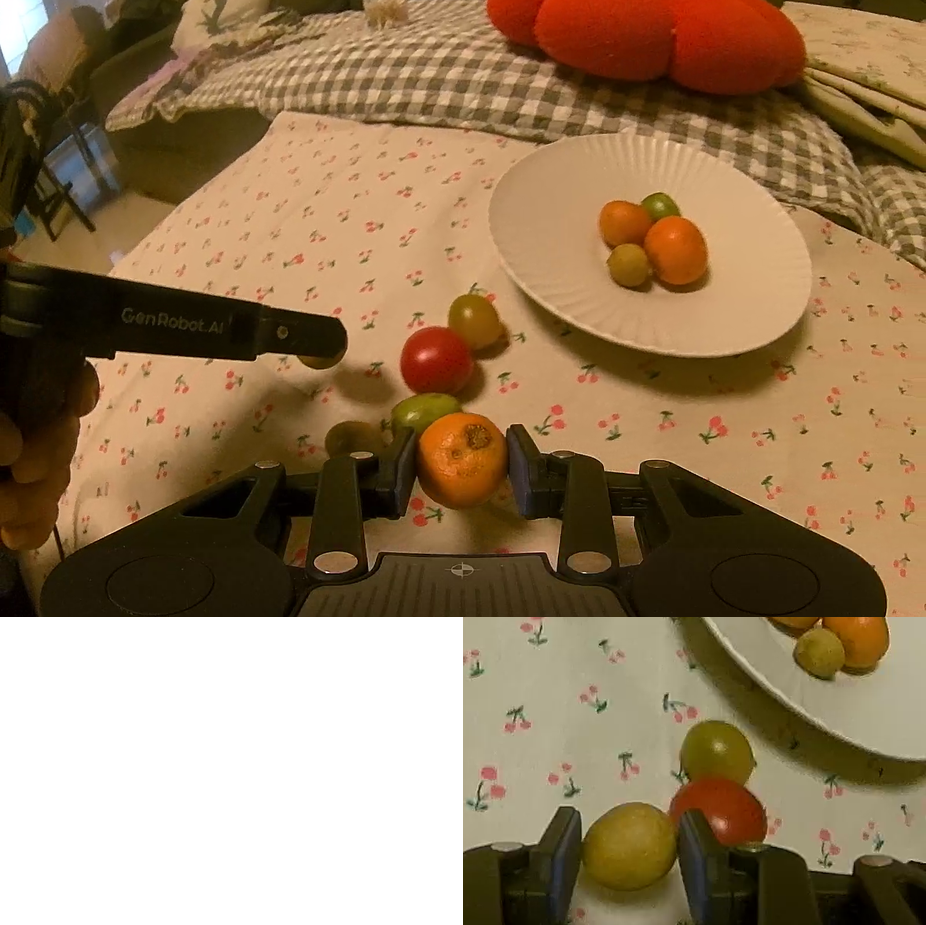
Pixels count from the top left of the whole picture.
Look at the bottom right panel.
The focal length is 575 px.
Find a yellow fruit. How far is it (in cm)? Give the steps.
Pixel: (629, 845)
Opposite edges: (629, 803), (629, 893)
Span in the image = 893 - 803 = 90 px
Physical span ≈ 2.8 cm
Depth = focal length × physical span / span in the image = 575 × 2.8 / 90 = 17.9 cm
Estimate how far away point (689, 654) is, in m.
0.284
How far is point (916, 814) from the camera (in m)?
0.276
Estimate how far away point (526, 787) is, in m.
0.213
